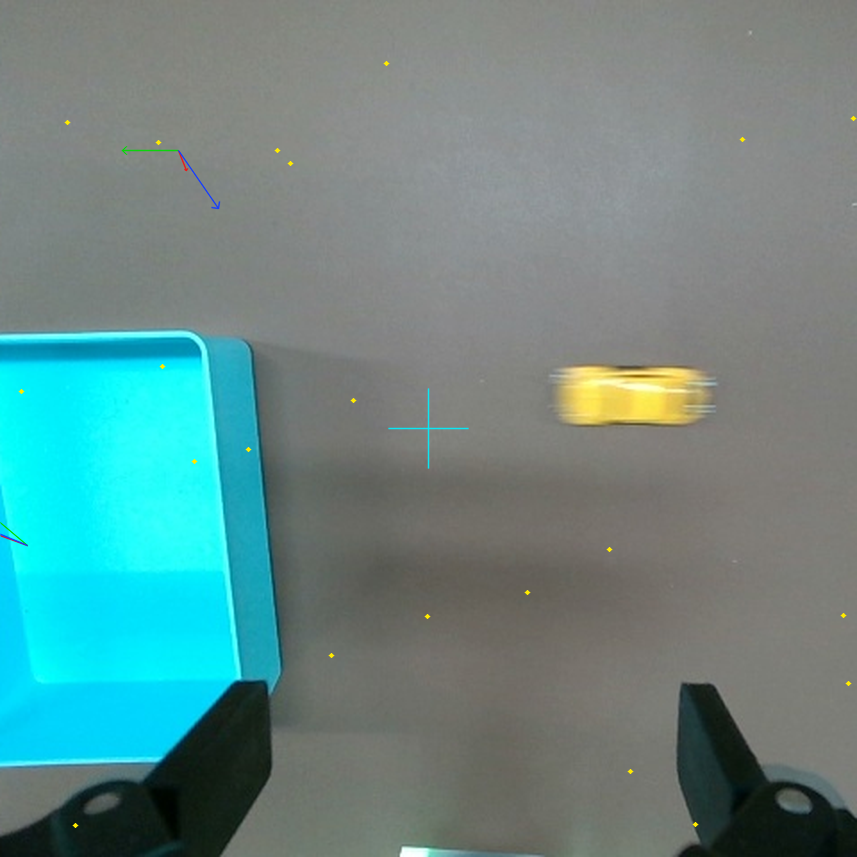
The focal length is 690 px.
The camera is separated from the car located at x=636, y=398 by 56.1 cm.
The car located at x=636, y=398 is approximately 4.6 cm in width.
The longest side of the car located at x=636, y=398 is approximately 13.0 cm.
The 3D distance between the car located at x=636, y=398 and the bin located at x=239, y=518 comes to 32.0 cm.
